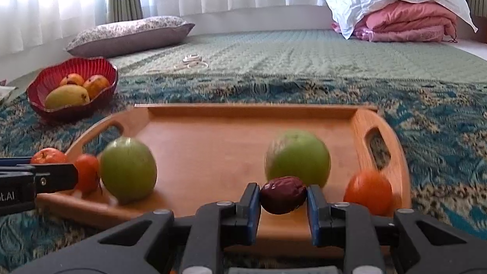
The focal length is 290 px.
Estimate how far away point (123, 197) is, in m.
0.232
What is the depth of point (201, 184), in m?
0.275
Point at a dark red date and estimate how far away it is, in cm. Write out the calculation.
Location: (283, 189)
Endpoints: (283, 177), (283, 214)
Size in pixels = 214 - 177 = 37 px
Actual size ≈ 1.7 cm
Distance = focal length × actual size / size in pixels = 290 × 1.7 / 37 = 13.3 cm
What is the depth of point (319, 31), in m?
1.580
